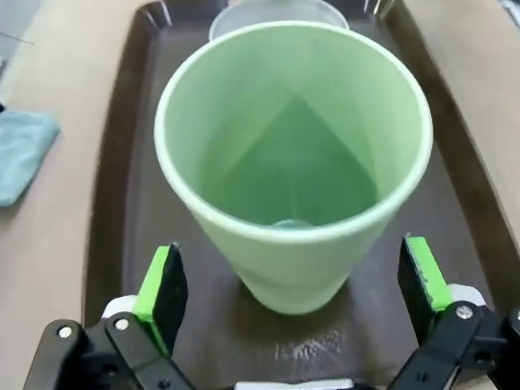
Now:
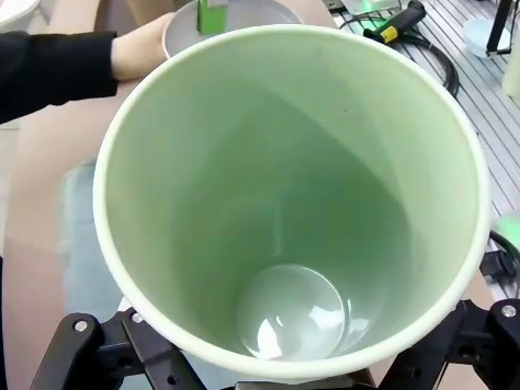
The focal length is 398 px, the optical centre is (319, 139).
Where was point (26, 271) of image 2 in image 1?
[41, 115]
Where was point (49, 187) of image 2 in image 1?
[98, 30]
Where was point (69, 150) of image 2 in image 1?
out of view
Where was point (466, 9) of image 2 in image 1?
out of view
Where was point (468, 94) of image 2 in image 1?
out of view
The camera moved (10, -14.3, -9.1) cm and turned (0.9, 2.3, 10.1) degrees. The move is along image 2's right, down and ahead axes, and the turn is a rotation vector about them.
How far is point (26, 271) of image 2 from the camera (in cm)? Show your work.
In image 1: (41, 115)
Lens distortion: too large to triangulate
Depth by eye ≈ 40.5 cm
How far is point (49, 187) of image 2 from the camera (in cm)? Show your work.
In image 1: (98, 30)
Lens distortion: too large to triangulate
Depth by eye ≈ 48.5 cm
